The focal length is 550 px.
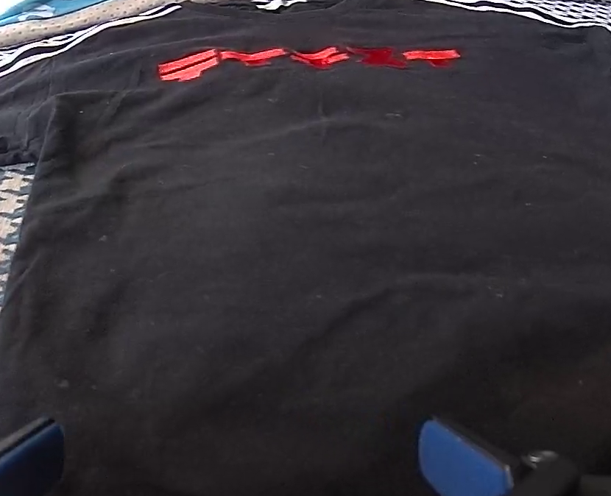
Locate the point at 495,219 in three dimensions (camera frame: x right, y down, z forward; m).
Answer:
(0.086, -0.014, 0.238)

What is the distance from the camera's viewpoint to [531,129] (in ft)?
1.008

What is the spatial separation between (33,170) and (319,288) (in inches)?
7.56

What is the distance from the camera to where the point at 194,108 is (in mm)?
319

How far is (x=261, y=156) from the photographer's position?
0.900ft

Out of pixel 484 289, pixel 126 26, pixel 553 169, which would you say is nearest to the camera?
pixel 484 289

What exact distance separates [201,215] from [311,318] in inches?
2.97

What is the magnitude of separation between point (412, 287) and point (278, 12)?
1.110 feet

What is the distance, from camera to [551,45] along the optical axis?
0.427 meters

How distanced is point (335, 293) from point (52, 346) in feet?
0.342

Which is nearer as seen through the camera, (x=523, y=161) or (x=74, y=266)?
(x=74, y=266)

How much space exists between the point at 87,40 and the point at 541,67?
36.5 cm

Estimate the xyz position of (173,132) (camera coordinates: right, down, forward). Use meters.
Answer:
(-0.073, -0.066, 0.299)

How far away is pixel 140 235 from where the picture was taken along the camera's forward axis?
0.742 ft

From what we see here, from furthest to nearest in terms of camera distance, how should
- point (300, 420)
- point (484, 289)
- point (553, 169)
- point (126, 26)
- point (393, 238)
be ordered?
1. point (126, 26)
2. point (553, 169)
3. point (393, 238)
4. point (484, 289)
5. point (300, 420)

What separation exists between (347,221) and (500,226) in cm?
6.9

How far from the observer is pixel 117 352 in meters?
0.179

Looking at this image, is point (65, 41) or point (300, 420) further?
point (65, 41)

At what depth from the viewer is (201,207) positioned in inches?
9.43

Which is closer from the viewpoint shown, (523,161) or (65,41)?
(523,161)

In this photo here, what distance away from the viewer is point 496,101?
33.3 cm

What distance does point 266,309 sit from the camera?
0.194 m

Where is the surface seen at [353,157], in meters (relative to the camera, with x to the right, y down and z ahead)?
(0.025, -0.045, 0.274)
